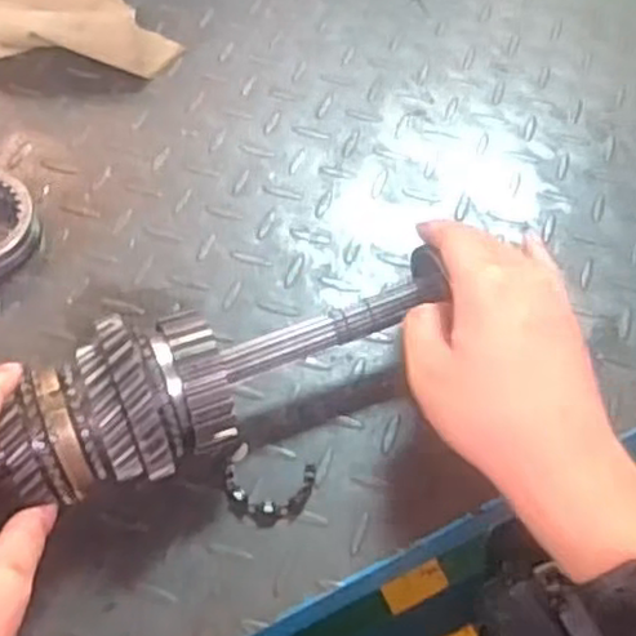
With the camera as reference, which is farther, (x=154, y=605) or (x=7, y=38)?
(x=7, y=38)

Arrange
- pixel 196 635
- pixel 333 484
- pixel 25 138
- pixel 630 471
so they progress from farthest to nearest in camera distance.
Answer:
pixel 25 138
pixel 333 484
pixel 196 635
pixel 630 471

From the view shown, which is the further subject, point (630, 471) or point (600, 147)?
point (600, 147)

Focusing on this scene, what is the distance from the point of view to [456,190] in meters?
0.551

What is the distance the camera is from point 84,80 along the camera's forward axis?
586 millimetres

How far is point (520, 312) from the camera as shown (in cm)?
38.0

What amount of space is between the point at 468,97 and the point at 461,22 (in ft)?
0.270

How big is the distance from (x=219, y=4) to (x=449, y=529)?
0.422 meters

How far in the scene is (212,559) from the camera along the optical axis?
1.369ft

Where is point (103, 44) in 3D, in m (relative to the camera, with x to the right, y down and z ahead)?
(-0.144, -0.184, 0.566)

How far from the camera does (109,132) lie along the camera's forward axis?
562 millimetres

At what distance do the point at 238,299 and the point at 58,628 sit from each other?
0.193 metres

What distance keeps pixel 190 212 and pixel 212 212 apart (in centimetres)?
1.3

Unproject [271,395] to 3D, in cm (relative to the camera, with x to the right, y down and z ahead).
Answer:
(-2.5, 4.1, 46.5)

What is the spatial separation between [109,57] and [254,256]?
0.590 ft

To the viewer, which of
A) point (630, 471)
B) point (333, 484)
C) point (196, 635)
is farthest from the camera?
point (333, 484)

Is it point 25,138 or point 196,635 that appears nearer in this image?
point 196,635

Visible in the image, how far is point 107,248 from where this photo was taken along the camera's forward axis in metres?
0.512

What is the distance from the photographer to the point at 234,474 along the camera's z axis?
43.7 centimetres

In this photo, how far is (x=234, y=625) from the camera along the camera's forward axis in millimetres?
403

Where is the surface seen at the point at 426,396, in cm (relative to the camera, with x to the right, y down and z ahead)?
(4.9, 3.5, 38.6)

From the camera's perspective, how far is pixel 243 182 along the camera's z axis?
1.787 ft

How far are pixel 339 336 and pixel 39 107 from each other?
0.282m
